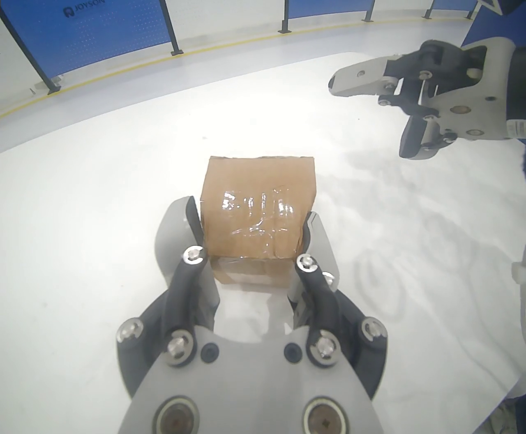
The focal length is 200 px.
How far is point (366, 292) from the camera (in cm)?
17.7
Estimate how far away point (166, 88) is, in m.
1.87
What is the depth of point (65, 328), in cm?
17.0
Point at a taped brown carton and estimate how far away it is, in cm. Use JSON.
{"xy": [258, 181], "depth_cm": 13.8}
